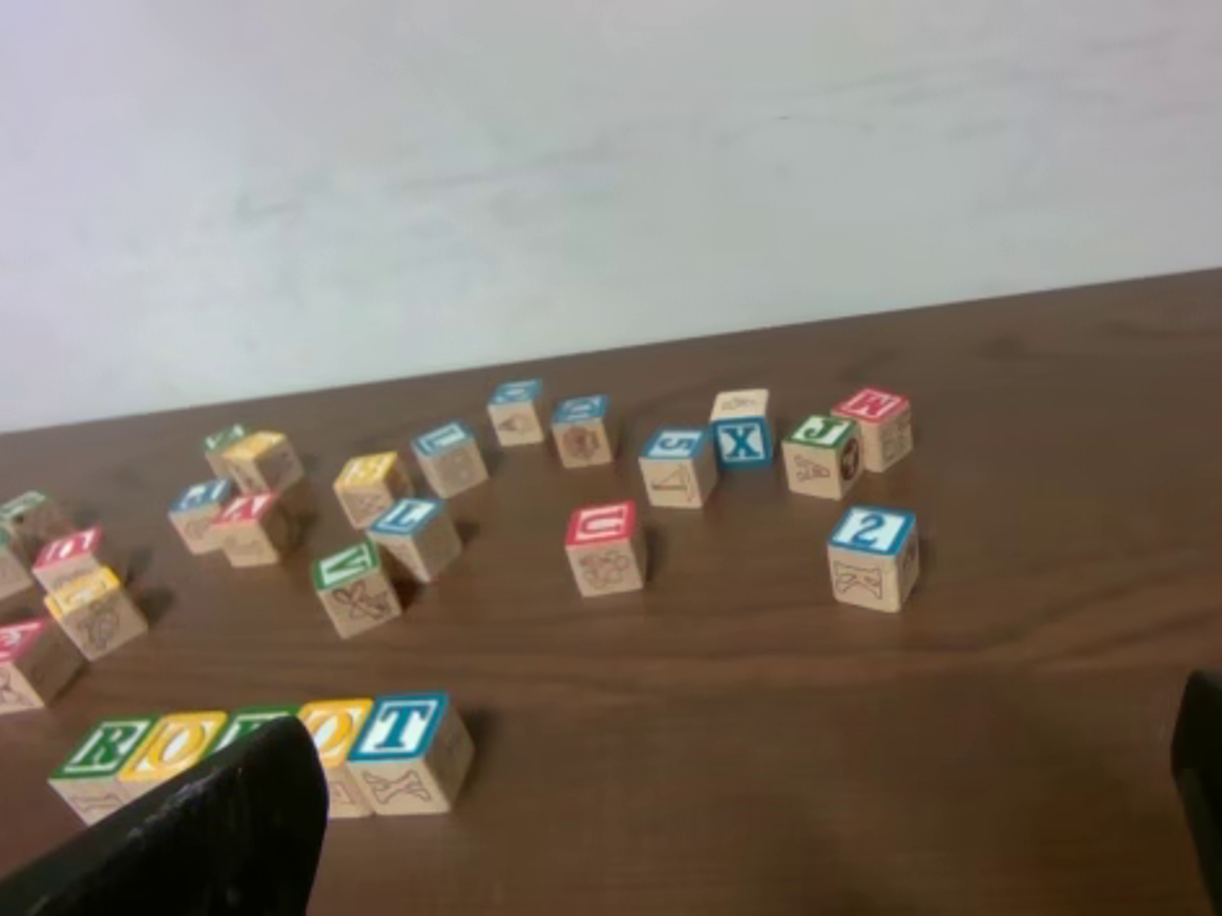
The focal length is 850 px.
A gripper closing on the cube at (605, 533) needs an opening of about 1.3 inches.
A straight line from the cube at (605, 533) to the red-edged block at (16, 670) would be 10.9 inches long.
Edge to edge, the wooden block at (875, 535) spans 1.4 inches.
